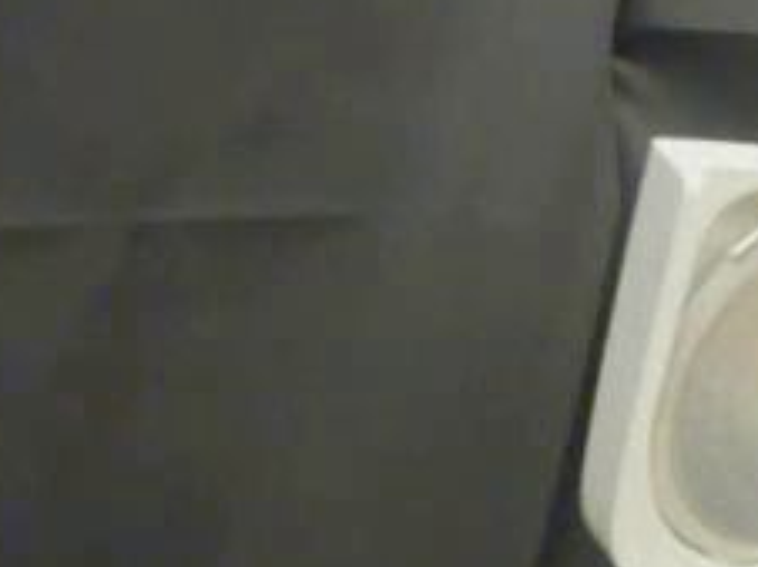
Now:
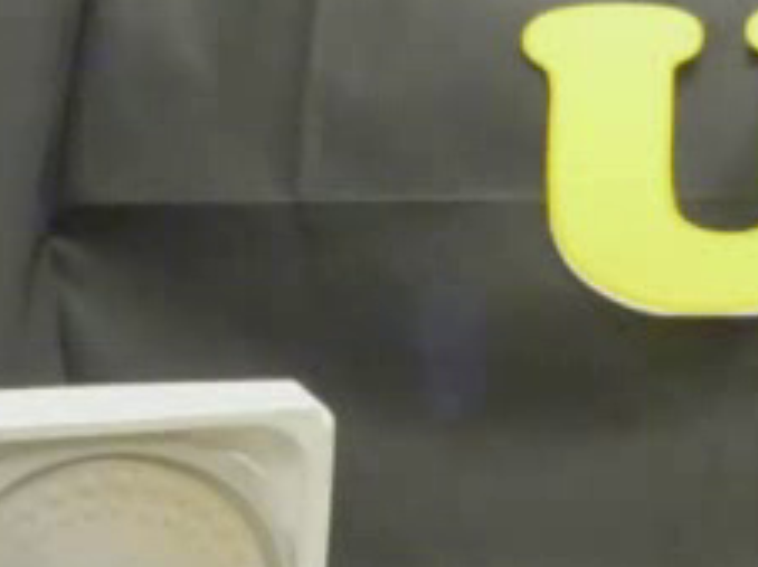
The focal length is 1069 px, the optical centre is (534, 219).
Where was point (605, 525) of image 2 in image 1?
out of view
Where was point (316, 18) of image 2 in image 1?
out of view
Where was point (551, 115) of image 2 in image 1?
out of view
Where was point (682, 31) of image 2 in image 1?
out of view
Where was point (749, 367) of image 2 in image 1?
out of view
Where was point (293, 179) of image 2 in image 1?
out of view
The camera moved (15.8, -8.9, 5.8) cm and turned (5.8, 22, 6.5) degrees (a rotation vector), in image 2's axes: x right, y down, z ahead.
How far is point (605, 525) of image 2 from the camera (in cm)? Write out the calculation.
Same point in image 1: out of view, so can't triangulate
Estimated depth ≈ 102.6 cm
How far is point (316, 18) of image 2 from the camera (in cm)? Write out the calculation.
Same point in image 1: out of view, so can't triangulate
Estimated depth ≈ 120.3 cm
